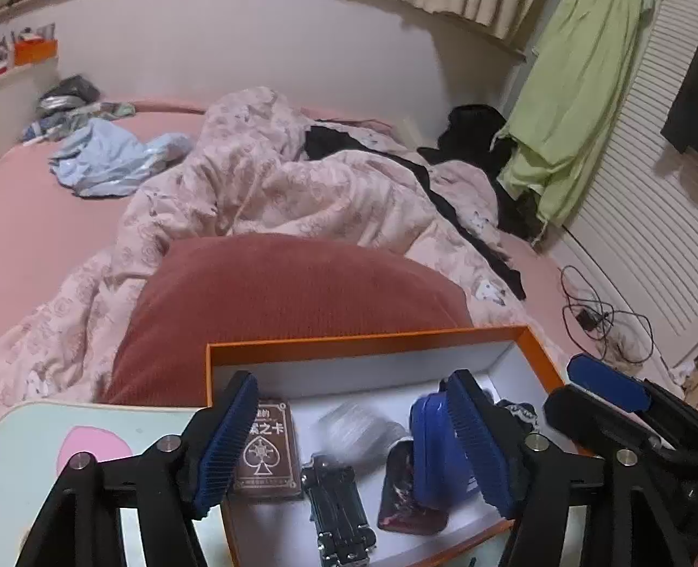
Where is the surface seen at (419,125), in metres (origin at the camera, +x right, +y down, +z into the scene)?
(0.274, -0.616, 1.180)

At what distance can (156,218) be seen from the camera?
0.378 meters

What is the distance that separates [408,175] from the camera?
1.964 feet

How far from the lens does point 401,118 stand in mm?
1148

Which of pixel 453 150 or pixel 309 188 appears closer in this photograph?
pixel 309 188

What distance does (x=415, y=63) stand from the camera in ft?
3.285

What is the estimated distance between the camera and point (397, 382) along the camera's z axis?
225 millimetres

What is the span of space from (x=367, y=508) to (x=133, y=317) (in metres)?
0.225

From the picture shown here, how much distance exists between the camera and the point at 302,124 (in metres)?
0.883

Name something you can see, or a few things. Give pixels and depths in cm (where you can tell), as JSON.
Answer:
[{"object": "blurred clear plastic bag", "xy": [359, 430]}, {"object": "red cushion", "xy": [288, 300], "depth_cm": 23.4}, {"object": "pale green lap table", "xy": [23, 462]}, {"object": "dark card", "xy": [402, 489], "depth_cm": 15.9}, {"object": "brown card deck", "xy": [266, 449], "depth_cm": 15.7}, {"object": "pink quilt", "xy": [272, 180], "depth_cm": 42.6}]

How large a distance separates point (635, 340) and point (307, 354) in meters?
0.870

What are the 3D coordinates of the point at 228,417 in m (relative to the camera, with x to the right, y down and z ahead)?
(-0.033, 0.037, 0.083)

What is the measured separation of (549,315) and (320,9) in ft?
3.720

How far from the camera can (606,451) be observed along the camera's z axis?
7.9cm

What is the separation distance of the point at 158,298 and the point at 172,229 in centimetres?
18.2

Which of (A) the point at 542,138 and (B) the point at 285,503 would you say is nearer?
(B) the point at 285,503

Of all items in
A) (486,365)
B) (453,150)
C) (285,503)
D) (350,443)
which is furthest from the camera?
(453,150)

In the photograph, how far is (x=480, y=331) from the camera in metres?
0.218
